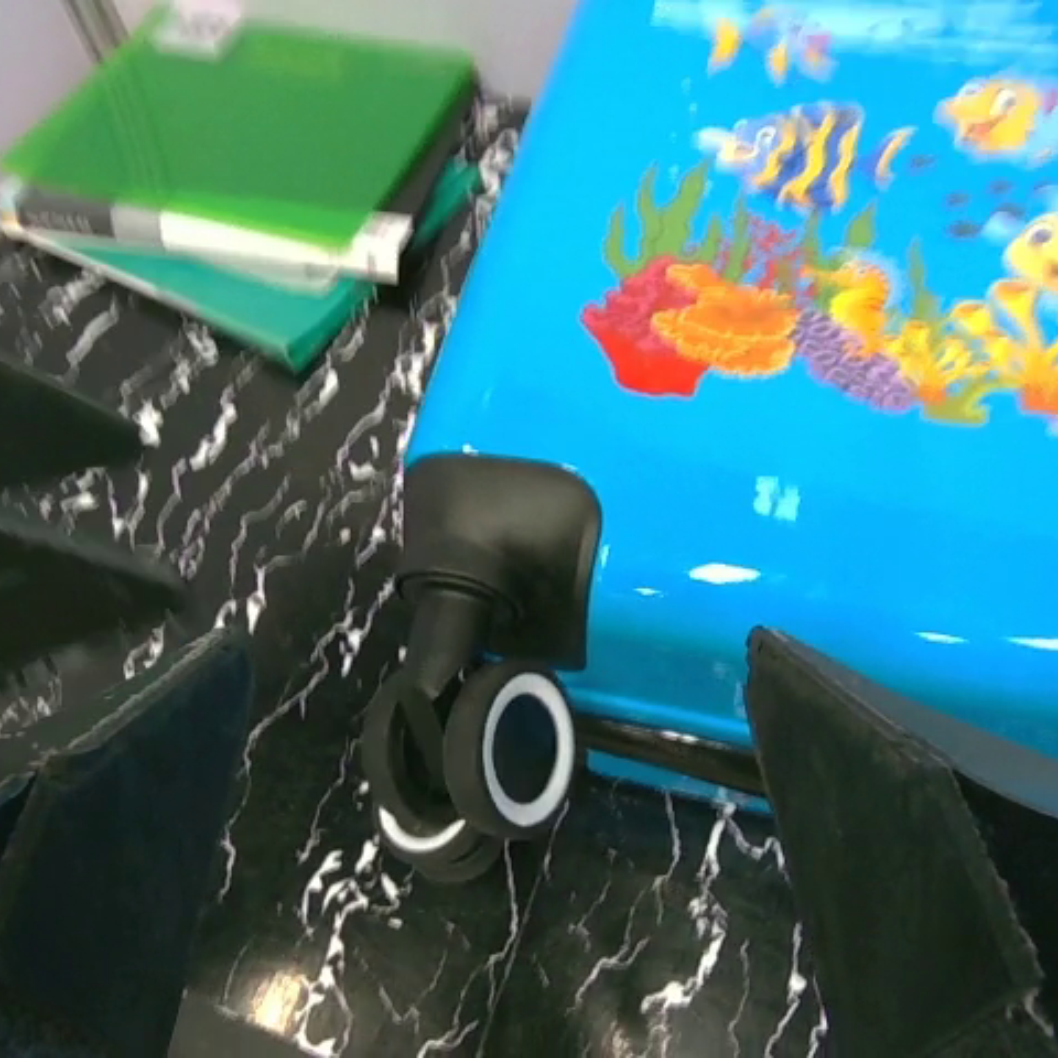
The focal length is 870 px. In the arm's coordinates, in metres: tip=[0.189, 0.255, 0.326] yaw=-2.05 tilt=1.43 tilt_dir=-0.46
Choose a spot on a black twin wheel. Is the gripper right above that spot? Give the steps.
Black twin wheel: pixel (508, 721)
Going straight down, the gripper lands at: (576, 920)
Offset right in the image: about -0.010 m
Offset up in the image: about 0.026 m
Image right, in the arm's axes = (cos(yaw), sin(yaw)) = (cos(-2.05), sin(-2.05)) = (-0.461, -0.887)
Image up, in the arm's axes = (-sin(yaw), cos(yaw)) = (0.887, -0.461)
Move = offset right * image right + offset up * image up = -0.010 * (-0.461, -0.887) + 0.026 * (0.887, -0.461) = (0.028, -0.003) m
New position = tip + move = (0.189, 0.255) + (0.028, -0.003) = (0.217, 0.252) m
Length of the move = sqrt(0.028^2 + (-0.003)^2) = 0.028 m
Lined up (within 0.02 m)? 0.028 >= 0.02, so no
